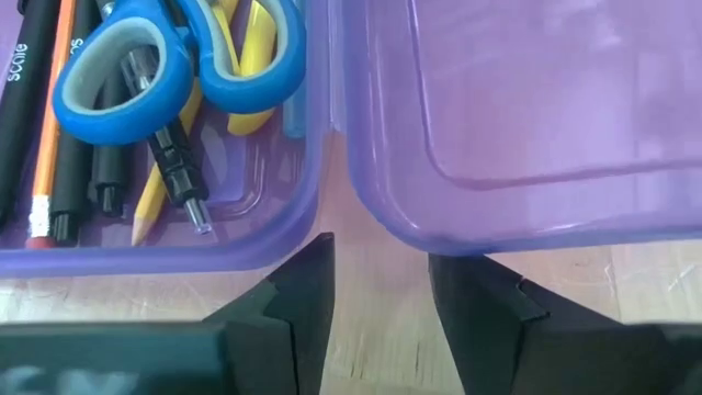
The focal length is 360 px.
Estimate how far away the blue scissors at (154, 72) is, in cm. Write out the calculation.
Physical size ≈ 7.5 cm
Edge pixels: (61, 72), (304, 72)
Apparent size = 304 - 61 = 243 px
Distance = focal length · physical size / apparent size = 360 · 7.5 / 243 = 11.1 cm
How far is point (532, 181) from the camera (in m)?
0.124
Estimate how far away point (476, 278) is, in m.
0.077
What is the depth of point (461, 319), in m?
0.084
